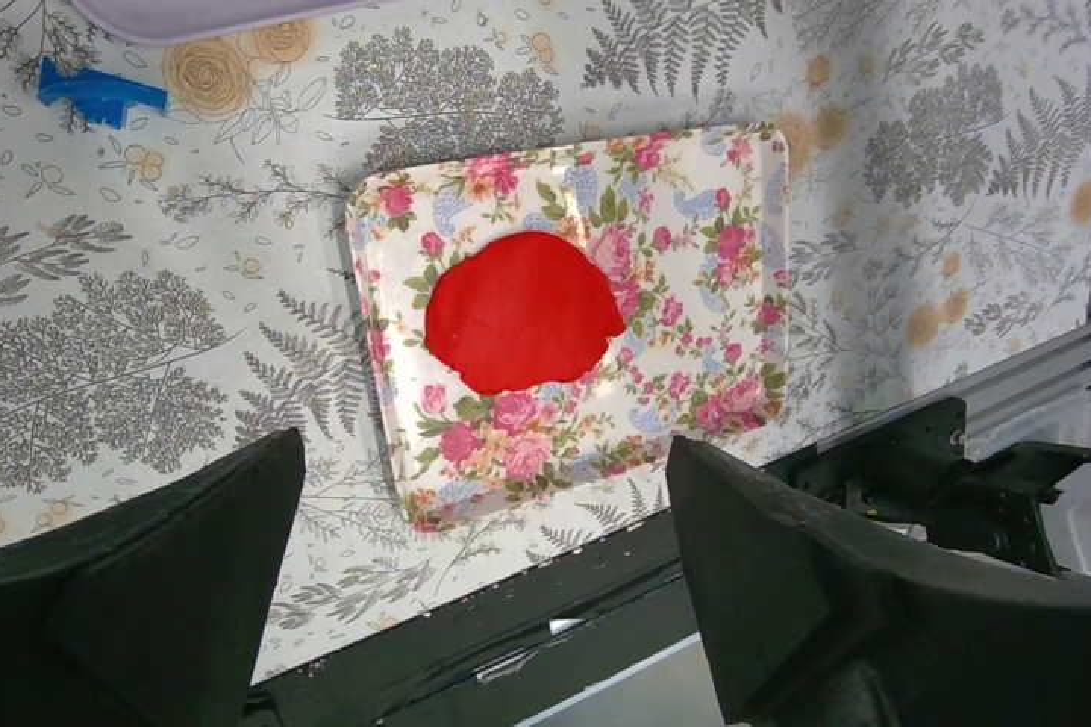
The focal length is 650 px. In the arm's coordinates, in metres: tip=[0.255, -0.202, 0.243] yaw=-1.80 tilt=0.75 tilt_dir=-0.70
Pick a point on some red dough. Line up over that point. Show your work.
Red dough: pixel (523, 311)
Spot straight below the gripper: (324, 318)
Offset right in the picture ≈ 0.116 m
Offset up in the picture ≈ -0.001 m
Picture right, in the arm's axes = (cos(yaw), sin(yaw)) = (cos(-1.80), sin(-1.80)) = (-0.227, -0.974)
Picture up, in the arm's axes = (-sin(yaw), cos(yaw)) = (0.974, -0.227)
Move = offset right × picture right + offset up × picture up = 0.116 × (-0.227, -0.974) + (-0.001) × (0.974, -0.227) = (-0.027, -0.113) m
New position = tip + move = (0.255, -0.202) + (-0.027, -0.113) = (0.228, -0.315) m
Length of the move = √((-0.027)² + (-0.113)²) = 0.116 m
Lined up to begin with (within 0.02 m)? 0.116 ≥ 0.02, so no
